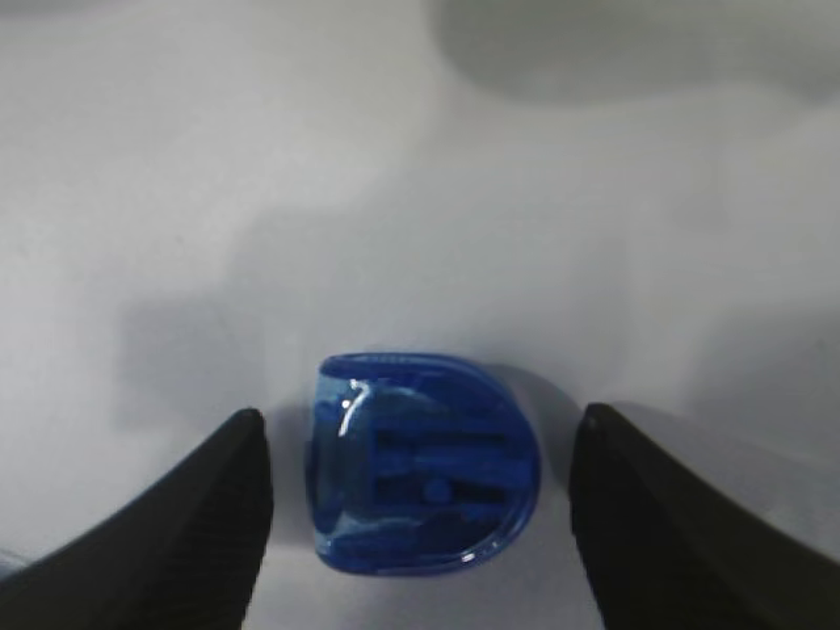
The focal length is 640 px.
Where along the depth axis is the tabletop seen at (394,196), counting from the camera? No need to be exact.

It's 127 mm away.

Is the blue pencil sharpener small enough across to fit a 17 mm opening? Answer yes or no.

No

